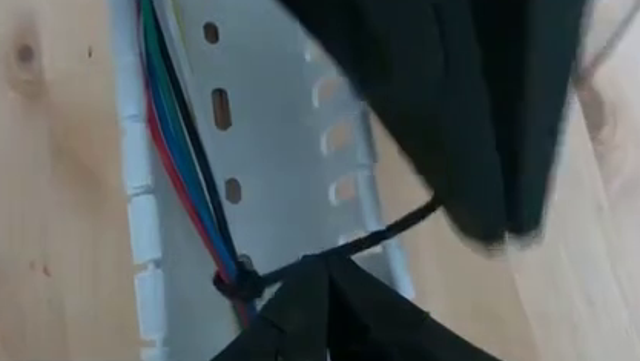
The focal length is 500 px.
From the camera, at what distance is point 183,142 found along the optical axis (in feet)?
0.443

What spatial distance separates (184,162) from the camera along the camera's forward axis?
0.134 m

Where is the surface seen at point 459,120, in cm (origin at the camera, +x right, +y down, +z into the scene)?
(2.4, -1.0, 8.9)

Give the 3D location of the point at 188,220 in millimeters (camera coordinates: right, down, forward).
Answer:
(-36, 11, 133)

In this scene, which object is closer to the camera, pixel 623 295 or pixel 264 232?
pixel 264 232

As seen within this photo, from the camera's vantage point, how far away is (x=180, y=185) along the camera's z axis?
13.3cm

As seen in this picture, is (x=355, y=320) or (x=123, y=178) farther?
(x=123, y=178)

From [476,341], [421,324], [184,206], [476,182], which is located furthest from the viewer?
[476,341]

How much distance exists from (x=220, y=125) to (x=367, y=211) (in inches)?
1.95

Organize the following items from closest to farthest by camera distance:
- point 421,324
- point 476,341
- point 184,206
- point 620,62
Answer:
point 421,324 → point 184,206 → point 476,341 → point 620,62

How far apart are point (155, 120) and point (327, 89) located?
0.053m

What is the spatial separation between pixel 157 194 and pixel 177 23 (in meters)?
0.050

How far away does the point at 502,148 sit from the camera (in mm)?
95

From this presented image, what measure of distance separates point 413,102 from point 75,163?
9.6cm

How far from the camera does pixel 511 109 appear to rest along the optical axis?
0.298 ft

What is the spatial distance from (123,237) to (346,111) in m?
0.074

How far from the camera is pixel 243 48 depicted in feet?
0.491

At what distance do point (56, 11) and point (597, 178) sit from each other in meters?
0.186

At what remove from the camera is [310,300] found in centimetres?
7.9

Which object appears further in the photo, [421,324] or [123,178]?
[123,178]

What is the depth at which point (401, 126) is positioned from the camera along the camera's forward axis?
92 mm

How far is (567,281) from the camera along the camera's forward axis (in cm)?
16.8

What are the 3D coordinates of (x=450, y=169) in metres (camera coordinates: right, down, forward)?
(0.023, -0.002, 0.093)
